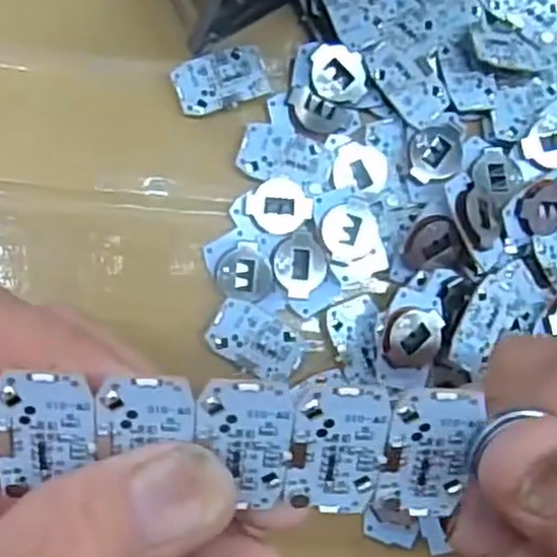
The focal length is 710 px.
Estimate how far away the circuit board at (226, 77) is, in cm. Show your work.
Endpoints: (176, 95), (265, 65)
Actual size ≈ 3.0 cm
Apparent size = √((265 − 176)² + (95 − 65)²) = 94 px
Depth = focal length × actual size / apparent size = 710 × 3.0 / 94 = 22.7 cm
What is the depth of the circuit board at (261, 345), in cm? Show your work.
Endpoints: (216, 313), (301, 364)
Actual size ≈ 3.1 cm
Apparent size = √((301 − 216)² + (364 − 313)²) = 99 px
Depth = focal length × actual size / apparent size = 710 × 3.1 / 99 = 22.2 cm
